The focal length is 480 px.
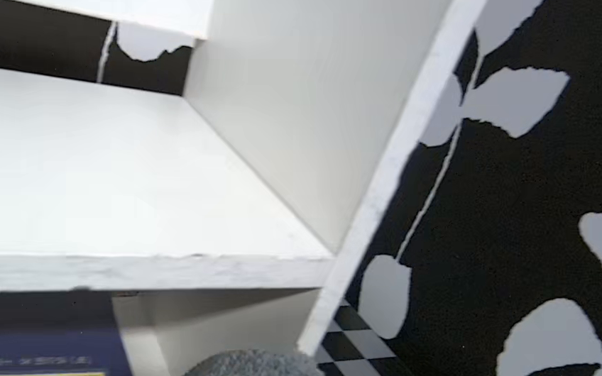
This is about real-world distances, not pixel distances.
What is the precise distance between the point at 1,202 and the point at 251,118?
11.0 cm

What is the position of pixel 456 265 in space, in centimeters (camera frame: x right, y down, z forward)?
(14.3, 7.4, 51.3)

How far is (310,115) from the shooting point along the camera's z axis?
0.174 metres

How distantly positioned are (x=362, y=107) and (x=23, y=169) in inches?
4.01

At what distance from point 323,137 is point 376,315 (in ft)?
1.462

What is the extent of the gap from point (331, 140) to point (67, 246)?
0.292 ft

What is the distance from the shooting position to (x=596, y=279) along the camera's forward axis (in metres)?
0.424

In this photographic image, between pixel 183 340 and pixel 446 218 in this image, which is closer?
pixel 183 340

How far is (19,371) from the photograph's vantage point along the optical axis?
175 mm

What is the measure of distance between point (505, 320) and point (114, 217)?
42.2 cm

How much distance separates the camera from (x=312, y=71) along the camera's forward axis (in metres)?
0.175

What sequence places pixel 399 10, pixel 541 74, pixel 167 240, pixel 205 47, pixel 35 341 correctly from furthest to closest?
1. pixel 541 74
2. pixel 205 47
3. pixel 35 341
4. pixel 399 10
5. pixel 167 240

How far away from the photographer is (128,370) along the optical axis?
205 mm

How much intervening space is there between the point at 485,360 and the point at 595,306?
9.7 centimetres

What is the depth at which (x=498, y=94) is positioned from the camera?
0.505 meters

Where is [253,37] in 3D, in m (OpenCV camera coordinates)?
(-0.021, -0.055, 0.207)

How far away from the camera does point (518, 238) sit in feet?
1.547

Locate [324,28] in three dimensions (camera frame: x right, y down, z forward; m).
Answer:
(0.005, -0.046, 0.172)

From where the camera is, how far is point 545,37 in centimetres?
48.1

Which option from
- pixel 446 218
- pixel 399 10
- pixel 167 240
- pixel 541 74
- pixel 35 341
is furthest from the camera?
pixel 446 218

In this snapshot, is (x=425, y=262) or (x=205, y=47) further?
(x=425, y=262)

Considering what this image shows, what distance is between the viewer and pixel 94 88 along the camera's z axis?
22.2 cm
